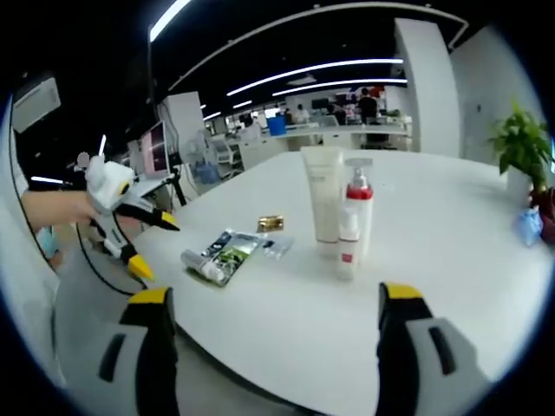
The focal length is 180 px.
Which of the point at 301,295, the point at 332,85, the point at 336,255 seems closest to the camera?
the point at 301,295

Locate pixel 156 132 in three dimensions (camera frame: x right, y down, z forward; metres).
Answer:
(-0.532, -0.335, 0.634)

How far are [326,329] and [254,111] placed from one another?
5953 millimetres

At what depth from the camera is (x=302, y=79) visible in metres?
4.58

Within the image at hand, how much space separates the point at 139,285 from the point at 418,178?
896mm

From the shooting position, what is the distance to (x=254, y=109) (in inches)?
202.63

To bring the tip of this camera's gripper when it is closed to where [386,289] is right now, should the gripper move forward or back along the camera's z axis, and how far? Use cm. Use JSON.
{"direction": "back", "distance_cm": 4.5}

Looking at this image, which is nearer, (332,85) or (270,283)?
(270,283)

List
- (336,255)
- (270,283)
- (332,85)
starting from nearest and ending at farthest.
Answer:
(270,283), (336,255), (332,85)

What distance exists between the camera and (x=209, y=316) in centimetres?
22.8

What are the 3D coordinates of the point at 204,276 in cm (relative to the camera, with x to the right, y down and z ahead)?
(-13.7, 13.5, 31.2)

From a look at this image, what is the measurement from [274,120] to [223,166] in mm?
1496

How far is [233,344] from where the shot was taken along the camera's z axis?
0.599 ft

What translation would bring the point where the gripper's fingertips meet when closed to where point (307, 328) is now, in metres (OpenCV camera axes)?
(0.030, 0.100, 0.065)

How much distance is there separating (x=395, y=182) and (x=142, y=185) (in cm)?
105.3

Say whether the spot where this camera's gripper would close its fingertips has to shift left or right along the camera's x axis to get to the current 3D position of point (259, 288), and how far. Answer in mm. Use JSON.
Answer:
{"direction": "left", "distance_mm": 37}

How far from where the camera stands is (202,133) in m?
3.72

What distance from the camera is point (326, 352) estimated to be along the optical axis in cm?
15.4

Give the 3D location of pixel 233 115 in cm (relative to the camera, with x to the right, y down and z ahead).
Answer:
(-133.2, -291.4, 516.3)

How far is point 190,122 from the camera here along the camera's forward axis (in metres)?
4.09

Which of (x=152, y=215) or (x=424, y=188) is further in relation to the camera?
(x=424, y=188)

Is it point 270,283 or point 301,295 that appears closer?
point 301,295

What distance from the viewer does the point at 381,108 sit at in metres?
4.18

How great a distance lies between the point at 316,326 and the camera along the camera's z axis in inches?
7.54

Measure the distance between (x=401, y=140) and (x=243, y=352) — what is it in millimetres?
3689

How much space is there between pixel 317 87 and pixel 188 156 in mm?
4297

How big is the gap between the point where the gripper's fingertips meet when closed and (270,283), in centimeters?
16.5
